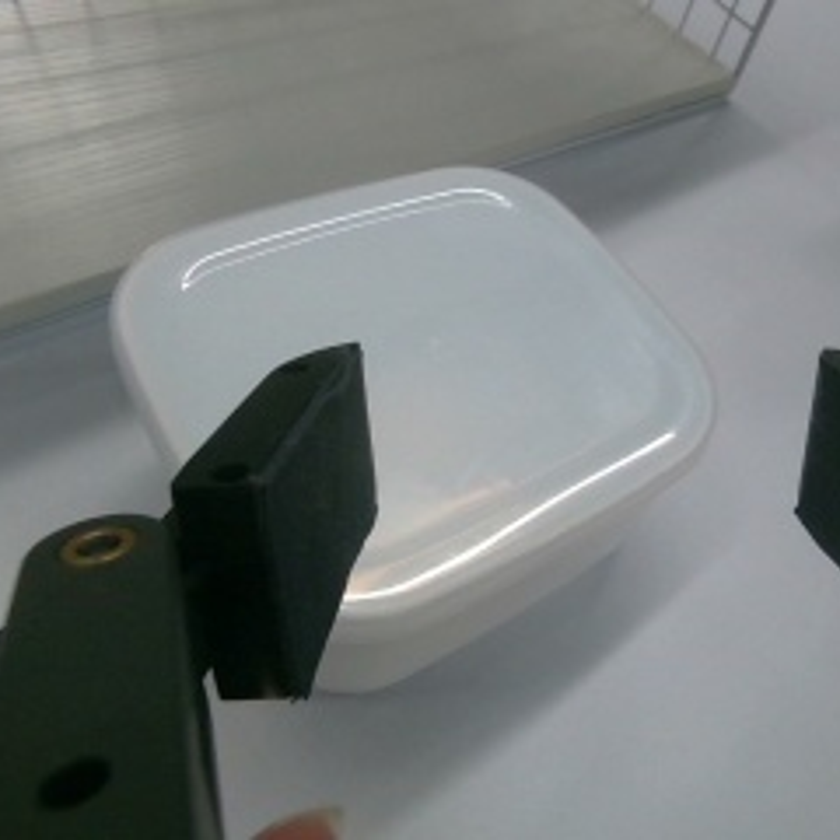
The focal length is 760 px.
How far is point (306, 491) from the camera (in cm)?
8.2
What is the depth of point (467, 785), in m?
0.182
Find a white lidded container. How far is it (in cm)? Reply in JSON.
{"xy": [411, 393], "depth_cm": 16.9}
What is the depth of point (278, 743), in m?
0.179
